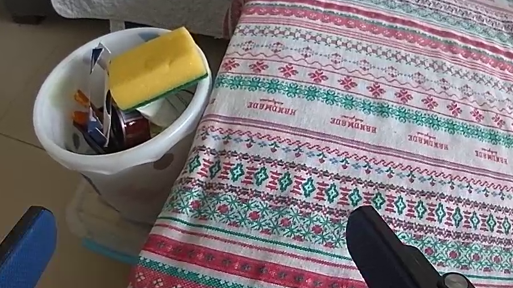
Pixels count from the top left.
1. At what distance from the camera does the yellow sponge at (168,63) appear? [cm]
30.4 centimetres
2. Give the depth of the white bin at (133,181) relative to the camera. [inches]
12.1 inches
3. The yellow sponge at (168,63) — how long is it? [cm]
8.7 centimetres
